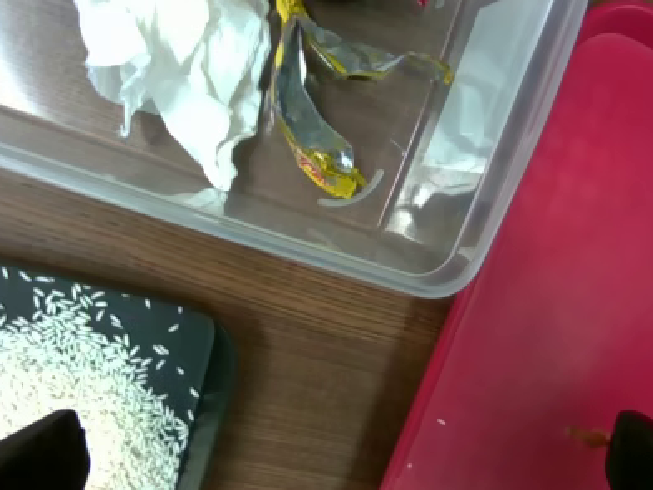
- For this frame, decide whether the end effector is aligned with the white tissue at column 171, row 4 to within 4 cm.
- nope
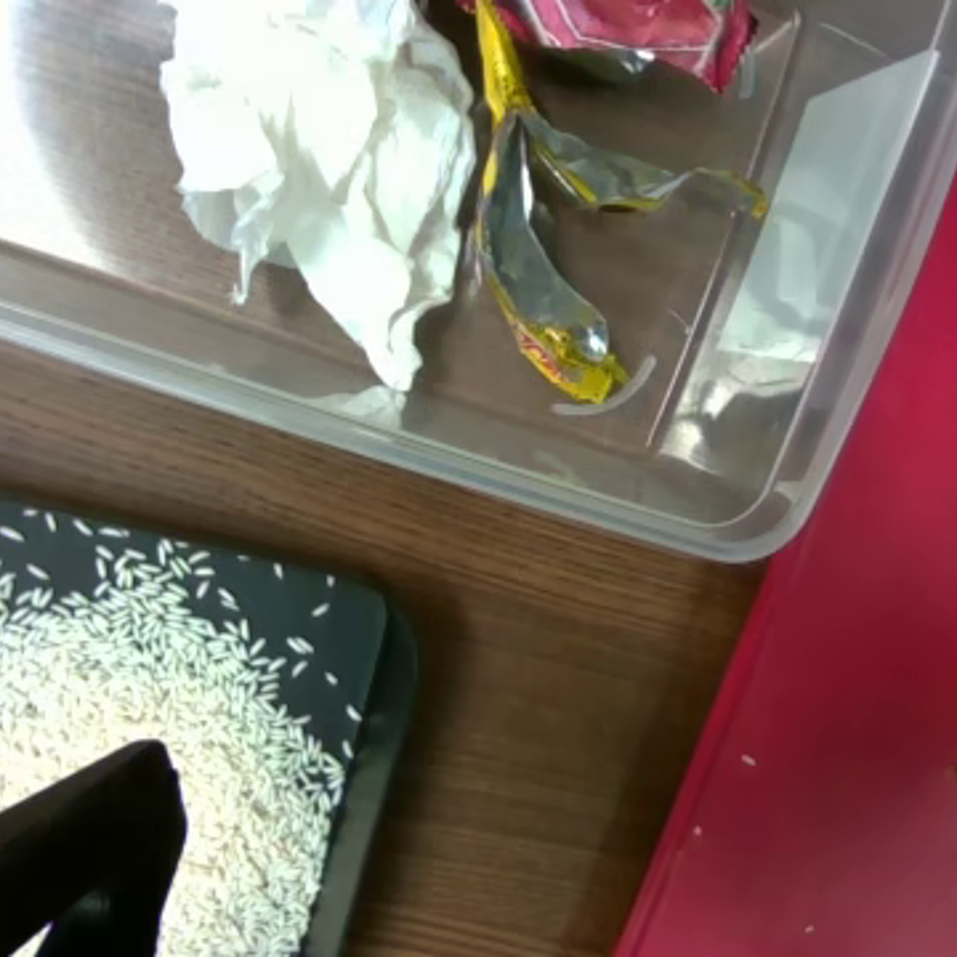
- For this frame, decide whether the end effector is aligned with the white tissue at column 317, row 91 to within 4.1 cm.
- nope
